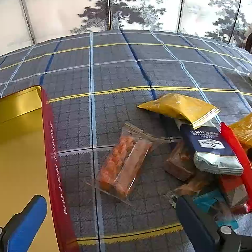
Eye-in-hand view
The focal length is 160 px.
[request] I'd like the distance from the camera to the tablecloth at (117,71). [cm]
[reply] Roughly 31.2 centimetres.
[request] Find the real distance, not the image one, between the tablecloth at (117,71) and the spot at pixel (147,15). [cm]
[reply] Roughly 82.7 centimetres.
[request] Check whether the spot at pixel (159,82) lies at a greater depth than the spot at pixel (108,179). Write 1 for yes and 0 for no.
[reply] 1
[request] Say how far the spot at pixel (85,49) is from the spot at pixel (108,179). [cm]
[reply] Roughly 35.9 centimetres.
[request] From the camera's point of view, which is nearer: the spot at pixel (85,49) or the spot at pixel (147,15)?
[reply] The spot at pixel (85,49).
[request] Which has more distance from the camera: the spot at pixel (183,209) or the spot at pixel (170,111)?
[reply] The spot at pixel (170,111).
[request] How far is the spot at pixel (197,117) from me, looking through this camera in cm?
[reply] Roughly 18.5 centimetres.
